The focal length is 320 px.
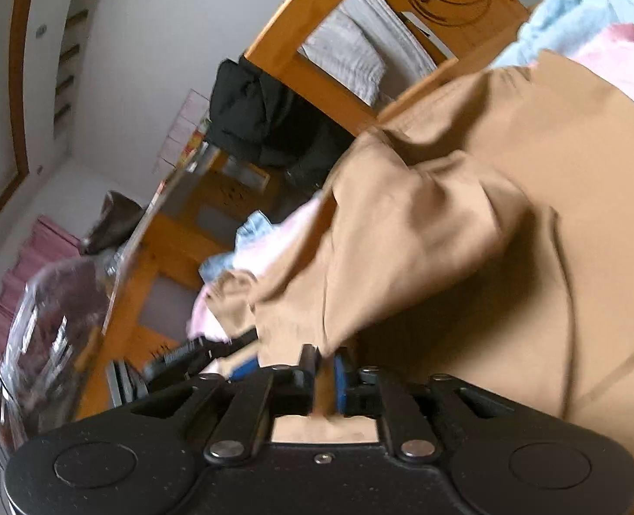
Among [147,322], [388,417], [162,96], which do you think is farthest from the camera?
[162,96]

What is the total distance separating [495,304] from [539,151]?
11.5cm

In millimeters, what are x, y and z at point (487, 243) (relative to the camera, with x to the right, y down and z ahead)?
(74, -7, 127)

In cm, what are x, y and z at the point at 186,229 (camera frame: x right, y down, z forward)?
(-32.3, -7.2, 75.7)

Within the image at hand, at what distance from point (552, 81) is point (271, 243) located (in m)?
0.447

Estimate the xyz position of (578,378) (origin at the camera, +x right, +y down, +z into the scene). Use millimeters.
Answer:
(130, 58, 113)

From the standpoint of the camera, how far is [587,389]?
0.348ft

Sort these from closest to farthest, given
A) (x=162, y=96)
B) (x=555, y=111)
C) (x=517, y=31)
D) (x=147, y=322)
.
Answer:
(x=555, y=111) → (x=517, y=31) → (x=147, y=322) → (x=162, y=96)

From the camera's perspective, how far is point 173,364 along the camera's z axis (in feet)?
0.911

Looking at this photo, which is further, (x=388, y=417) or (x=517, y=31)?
(x=517, y=31)

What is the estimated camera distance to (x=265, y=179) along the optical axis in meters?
1.013

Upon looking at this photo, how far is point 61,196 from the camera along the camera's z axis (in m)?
2.540

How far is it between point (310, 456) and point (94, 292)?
2.244ft

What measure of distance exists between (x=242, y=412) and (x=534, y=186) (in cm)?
21.1

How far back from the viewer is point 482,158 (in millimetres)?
228

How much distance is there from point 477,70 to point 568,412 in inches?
14.33

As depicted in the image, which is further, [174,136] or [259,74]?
[174,136]

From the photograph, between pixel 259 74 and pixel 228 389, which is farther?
pixel 259 74

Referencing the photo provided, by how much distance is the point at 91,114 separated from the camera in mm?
2167

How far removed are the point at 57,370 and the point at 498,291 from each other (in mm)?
693

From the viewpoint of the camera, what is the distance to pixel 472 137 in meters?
0.243

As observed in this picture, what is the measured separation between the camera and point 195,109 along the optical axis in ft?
6.829

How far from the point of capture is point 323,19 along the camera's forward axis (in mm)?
305
